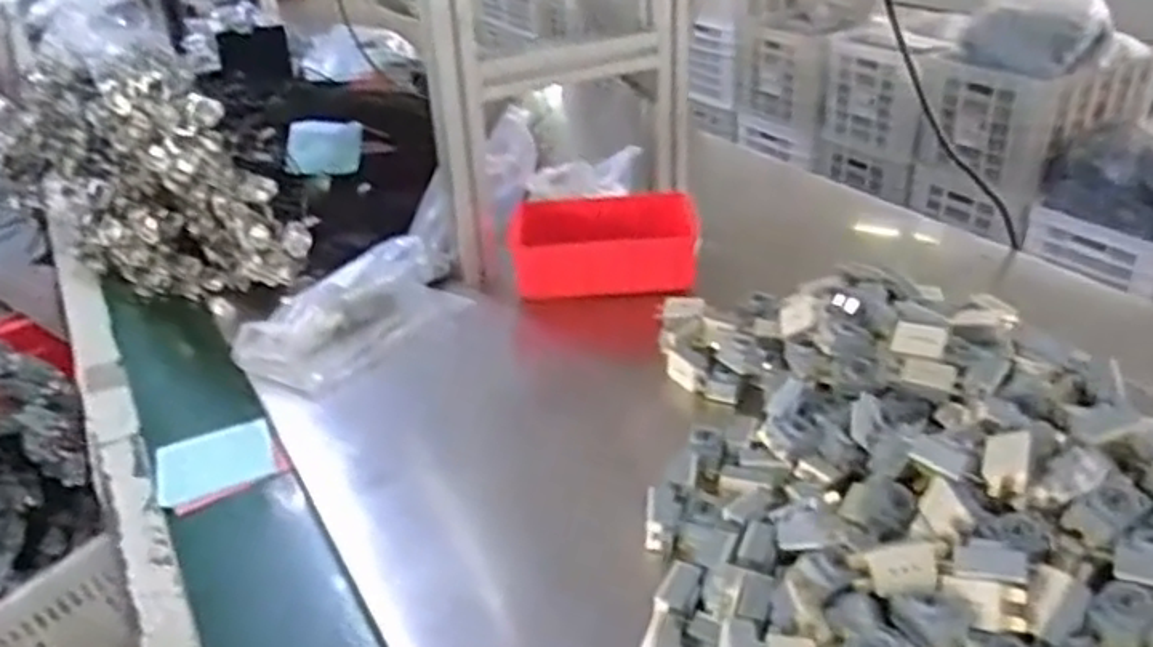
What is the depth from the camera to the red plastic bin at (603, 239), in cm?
96.4
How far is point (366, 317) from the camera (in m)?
0.86
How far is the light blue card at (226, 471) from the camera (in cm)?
75.1
